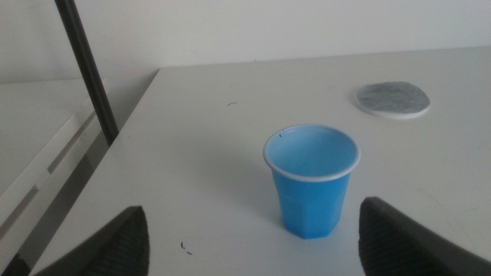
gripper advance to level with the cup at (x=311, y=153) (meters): 0.175
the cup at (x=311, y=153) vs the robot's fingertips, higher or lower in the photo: higher
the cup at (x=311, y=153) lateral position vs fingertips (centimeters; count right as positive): 5.3
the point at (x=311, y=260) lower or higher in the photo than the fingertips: lower
